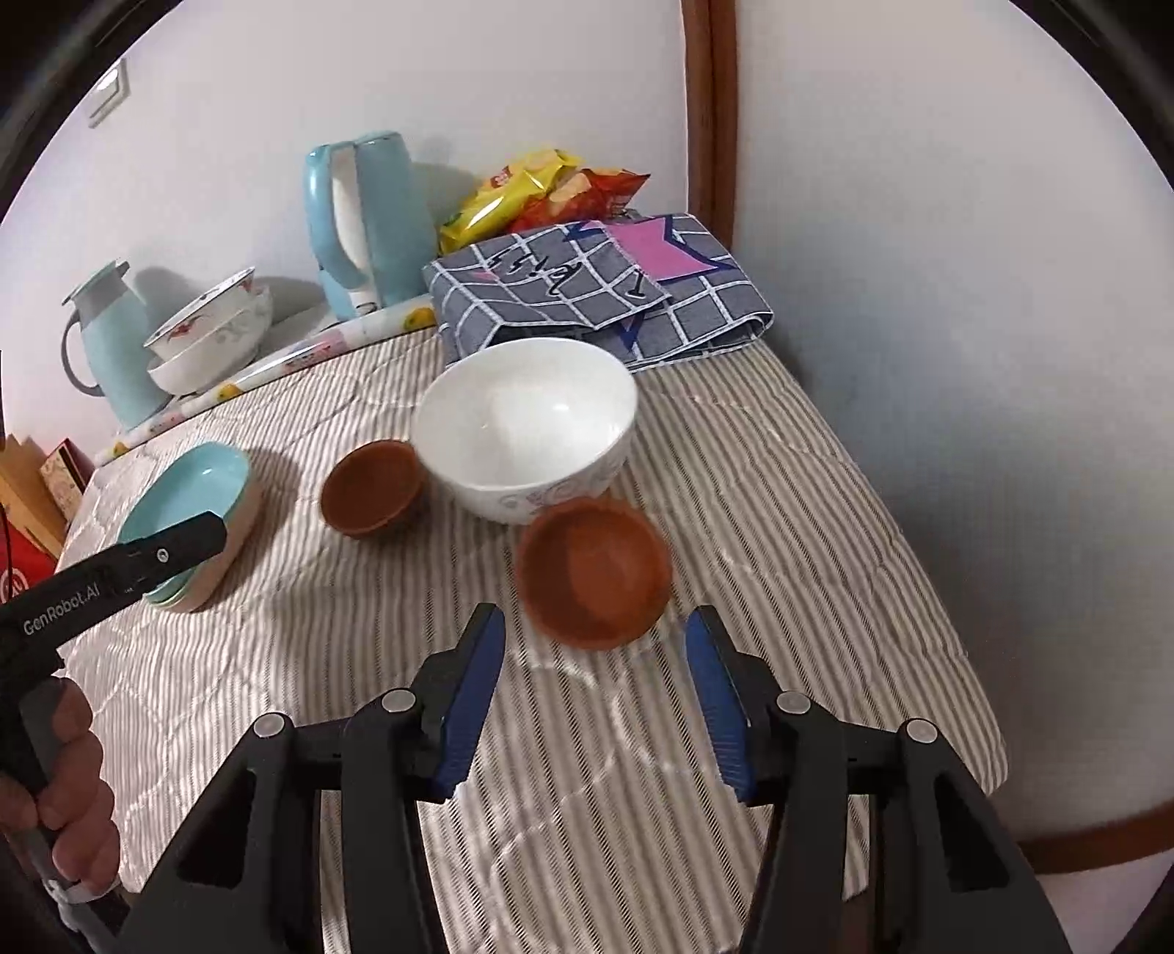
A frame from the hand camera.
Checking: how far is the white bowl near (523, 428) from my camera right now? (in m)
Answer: Depth: 0.274 meters.
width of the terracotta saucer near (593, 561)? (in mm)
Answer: I'd put it at 70 millimeters.
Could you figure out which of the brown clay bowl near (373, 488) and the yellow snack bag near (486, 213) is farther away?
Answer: the yellow snack bag
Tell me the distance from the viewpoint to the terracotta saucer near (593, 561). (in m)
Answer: Looks like 0.218 meters.
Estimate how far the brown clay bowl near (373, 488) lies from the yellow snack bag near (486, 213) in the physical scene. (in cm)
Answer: About 33.9 centimeters.
